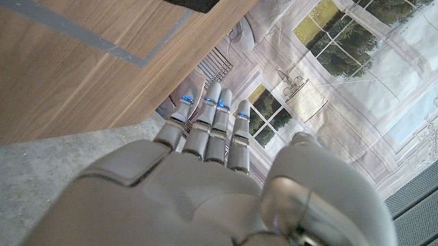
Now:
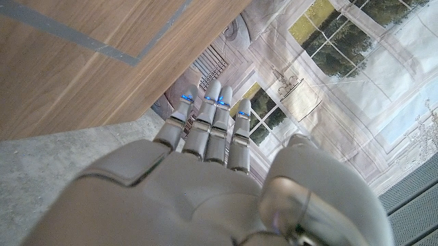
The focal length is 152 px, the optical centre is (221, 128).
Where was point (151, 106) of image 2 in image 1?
[156, 109]
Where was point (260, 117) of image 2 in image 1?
[265, 119]
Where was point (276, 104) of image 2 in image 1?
[281, 105]
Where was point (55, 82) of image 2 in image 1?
[65, 83]
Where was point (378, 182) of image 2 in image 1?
[387, 183]
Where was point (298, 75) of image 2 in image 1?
[303, 76]
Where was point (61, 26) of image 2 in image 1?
[75, 26]
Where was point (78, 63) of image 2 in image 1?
[89, 64]
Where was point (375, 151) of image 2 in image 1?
[384, 151]
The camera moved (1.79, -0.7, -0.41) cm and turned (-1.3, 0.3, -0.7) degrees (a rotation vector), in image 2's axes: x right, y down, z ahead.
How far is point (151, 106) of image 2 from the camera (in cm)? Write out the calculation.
In image 1: (156, 109)
Lens distortion: small
With the camera's turn undone = (156, 109) rotated by (1.3, -0.3, 0.7) degrees = (155, 105)
Parallax in x = 155 - 151 = 4 px, too small to triangulate
Estimated depth: about 63.3 cm
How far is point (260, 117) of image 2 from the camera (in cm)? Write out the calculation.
In image 1: (265, 119)
Lens distortion: small
With the camera's turn undone = (265, 119) rotated by (1.3, -0.3, 0.7) degrees = (264, 116)
Parallax in x = 264 - 260 = 4 px, too small to triangulate
Estimated depth: about 63.1 cm
